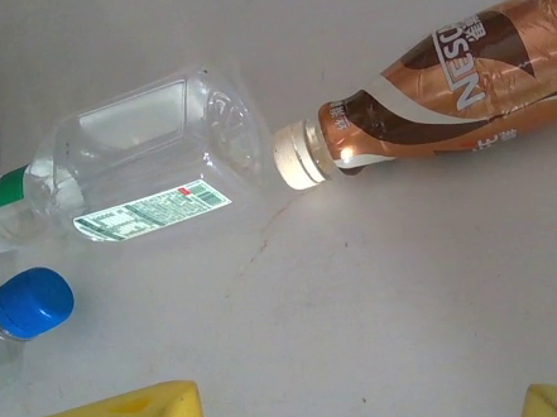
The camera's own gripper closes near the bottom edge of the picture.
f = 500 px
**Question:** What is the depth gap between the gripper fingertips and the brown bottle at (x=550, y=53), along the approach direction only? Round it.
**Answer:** about 14cm

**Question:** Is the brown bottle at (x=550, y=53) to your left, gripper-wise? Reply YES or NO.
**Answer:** NO

